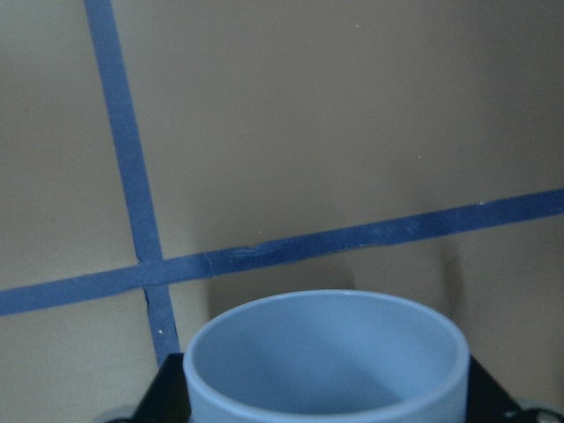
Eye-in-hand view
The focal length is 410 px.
Question: Please tell me the depth of the point at column 88, row 385 as seen from the camera.
(A) 351 mm
(B) 162 mm
(C) 75 mm
(D) 760 mm
Answer: B

Question: How far into the scene is the point at column 514, row 55, counting from the camera?
(A) 314 mm
(B) 154 mm
Answer: B

Question: I need the actual distance from the point at column 418, row 352 to the point at column 87, row 263, not the on-screen one.
(A) 316 mm
(B) 201 mm
(C) 128 mm
Answer: C

Question: What's the as-the-crow-flies distance from the point at column 514, row 55 to the point at column 405, row 356?
(A) 192 mm
(B) 74 mm
(C) 46 mm
(D) 119 mm
Answer: D

Question: Please report the distance between the lens and the point at column 418, row 352.
(A) 308 mm
(B) 99 mm
(C) 144 mm
(D) 211 mm
Answer: C

Question: Distance of the point at column 87, row 263 from camera < 390 mm?
(A) No
(B) Yes
Answer: B

Question: What's the spatial distance between the point at column 88, row 385 and the point at column 435, row 133?
(A) 168 mm
(B) 328 mm
Answer: A

